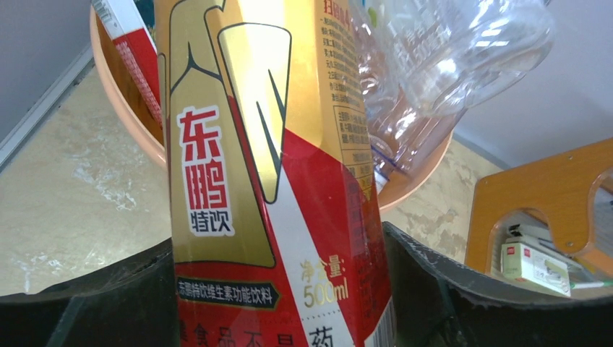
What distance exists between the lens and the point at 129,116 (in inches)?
5.68

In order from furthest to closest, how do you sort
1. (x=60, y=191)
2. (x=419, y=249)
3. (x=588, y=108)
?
(x=588, y=108) > (x=60, y=191) > (x=419, y=249)

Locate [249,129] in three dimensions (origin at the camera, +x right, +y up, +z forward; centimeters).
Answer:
(-1.6, 1.3, 8.2)

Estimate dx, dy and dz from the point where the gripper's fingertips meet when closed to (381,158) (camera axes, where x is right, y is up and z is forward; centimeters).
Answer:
(5.0, 3.5, 4.1)

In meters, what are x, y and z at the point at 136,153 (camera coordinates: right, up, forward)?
(-0.203, 0.027, 0.362)

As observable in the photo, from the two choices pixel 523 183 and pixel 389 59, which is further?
pixel 523 183

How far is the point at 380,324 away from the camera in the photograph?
0.093 m

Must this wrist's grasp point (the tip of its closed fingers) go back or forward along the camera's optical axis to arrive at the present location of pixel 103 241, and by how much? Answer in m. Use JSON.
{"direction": "forward", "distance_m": 0.179}

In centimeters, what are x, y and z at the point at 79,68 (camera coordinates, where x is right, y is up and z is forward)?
(-29.0, 13.6, 38.6)

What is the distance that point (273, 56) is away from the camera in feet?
0.277

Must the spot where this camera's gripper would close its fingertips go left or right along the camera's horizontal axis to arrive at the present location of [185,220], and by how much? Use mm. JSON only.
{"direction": "left", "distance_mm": 28}

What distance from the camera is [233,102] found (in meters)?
0.083

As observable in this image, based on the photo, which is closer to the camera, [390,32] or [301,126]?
[301,126]

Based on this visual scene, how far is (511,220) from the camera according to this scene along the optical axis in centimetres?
51.9

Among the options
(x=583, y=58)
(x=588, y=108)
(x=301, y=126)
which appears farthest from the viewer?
(x=588, y=108)

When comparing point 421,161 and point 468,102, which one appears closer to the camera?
point 468,102

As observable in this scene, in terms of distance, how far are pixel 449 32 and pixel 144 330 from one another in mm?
152

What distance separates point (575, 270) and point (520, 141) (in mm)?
250

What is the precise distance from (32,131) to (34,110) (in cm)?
3.3

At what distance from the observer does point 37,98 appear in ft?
1.196

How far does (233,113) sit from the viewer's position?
3.26 inches

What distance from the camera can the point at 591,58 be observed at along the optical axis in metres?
0.386

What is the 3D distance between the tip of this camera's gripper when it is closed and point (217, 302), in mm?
69

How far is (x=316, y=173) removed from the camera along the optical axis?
83 mm

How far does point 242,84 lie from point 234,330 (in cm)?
6.5

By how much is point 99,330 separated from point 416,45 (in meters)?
0.149

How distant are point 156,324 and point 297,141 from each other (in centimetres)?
6.9
